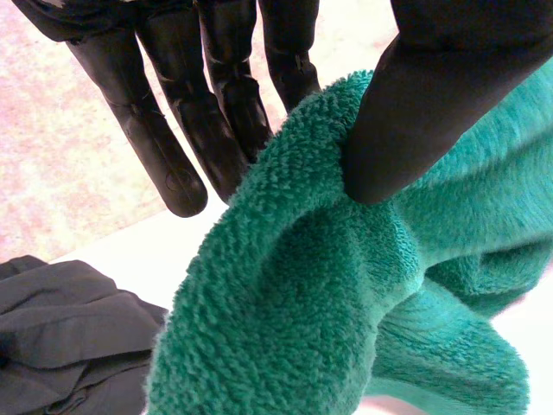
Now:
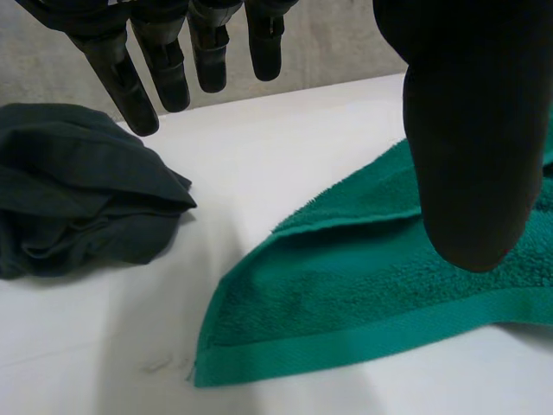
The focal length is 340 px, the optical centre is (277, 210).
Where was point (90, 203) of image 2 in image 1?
[65, 382]
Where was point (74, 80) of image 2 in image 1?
[49, 215]
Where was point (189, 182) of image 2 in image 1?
[166, 312]
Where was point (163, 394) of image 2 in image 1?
out of view
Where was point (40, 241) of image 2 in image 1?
out of view
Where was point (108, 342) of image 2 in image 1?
out of view
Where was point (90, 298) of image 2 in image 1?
out of view
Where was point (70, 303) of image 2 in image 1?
out of view
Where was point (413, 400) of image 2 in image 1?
out of view
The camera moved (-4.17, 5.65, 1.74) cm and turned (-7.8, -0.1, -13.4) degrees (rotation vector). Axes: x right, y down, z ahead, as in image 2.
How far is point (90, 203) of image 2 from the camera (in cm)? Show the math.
Same point in image 1: (65, 382)
Lens distortion: small
Without the rotation = (65, 382) rotated by (7.8, 0.1, 13.4) degrees = (48, 278)
Disparity in y = 278 - 203 = 75 px
Pixels from centre = 278 - 210 = 68 px
Depth = (focal length * move down - pixels from centre * move ahead) / disparity = (340 * 5.65 - 68 * 1.74) / 75 = (1921 - 118.32) / 75 = 1802.68 / 75 = 24.0 cm
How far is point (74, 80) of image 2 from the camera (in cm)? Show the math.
Same point in image 1: (49, 215)
Lens distortion: small
Without the rotation = (49, 215) rotated by (7.8, 0.1, 13.4) degrees = (56, 115)
Disparity in y = 115 - 80 = 35 px
Pixels from centre = 115 - 210 = -95 px
Depth = (focal length * move down - pixels from centre * move ahead) / disparity = (340 * 5.65 - (-95) * 1.74) / 35 = (1921 - (-165.3)) / 35 = 2086.3 / 35 = 59.6 cm
